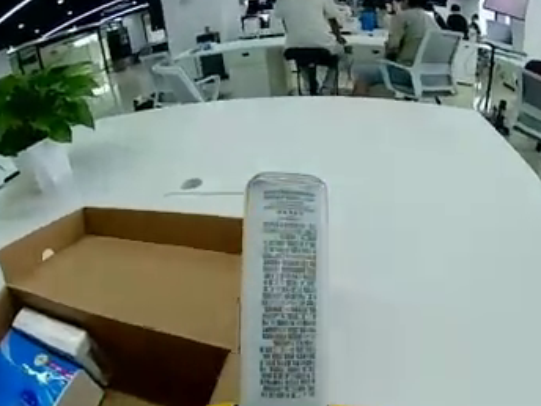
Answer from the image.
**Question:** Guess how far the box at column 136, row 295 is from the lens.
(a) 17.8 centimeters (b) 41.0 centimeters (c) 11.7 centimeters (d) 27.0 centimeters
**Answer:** (d)

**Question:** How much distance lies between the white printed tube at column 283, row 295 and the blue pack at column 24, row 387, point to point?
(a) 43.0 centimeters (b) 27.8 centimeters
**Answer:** (b)

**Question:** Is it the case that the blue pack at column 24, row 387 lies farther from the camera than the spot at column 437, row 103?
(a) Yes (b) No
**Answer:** (b)

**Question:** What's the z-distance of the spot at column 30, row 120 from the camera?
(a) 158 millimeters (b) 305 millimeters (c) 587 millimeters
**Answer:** (c)

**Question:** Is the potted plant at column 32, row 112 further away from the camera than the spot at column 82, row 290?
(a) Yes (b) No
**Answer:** (a)

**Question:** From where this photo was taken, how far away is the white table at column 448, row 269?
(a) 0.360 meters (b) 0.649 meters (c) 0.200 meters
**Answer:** (a)

